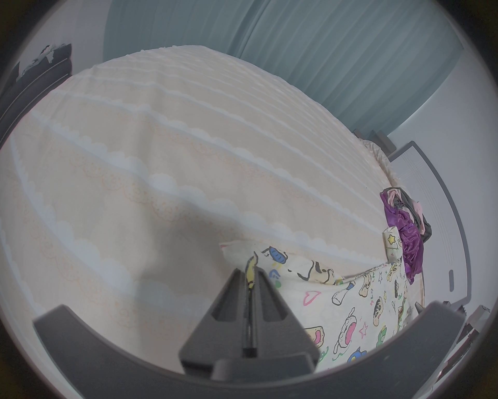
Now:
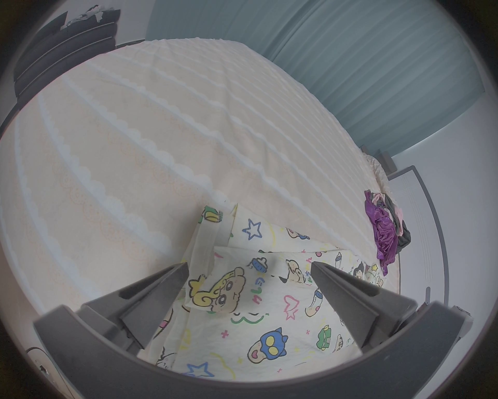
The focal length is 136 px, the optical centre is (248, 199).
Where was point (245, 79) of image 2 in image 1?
[195, 84]
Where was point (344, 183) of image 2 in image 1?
[364, 204]
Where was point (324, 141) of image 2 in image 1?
[327, 146]
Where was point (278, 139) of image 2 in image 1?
[264, 185]
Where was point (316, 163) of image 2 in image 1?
[331, 196]
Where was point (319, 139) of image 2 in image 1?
[322, 147]
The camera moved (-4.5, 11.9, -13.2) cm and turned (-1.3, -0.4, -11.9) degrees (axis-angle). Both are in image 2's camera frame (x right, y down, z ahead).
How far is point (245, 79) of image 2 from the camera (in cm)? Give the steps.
Match in image 1: (195, 84)
Lens distortion: too large to triangulate
Depth by eye ≈ 33.9 cm
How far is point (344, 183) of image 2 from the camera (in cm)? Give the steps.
Match in image 1: (364, 204)
Lens distortion: too large to triangulate
Depth by eye ≈ 40.2 cm
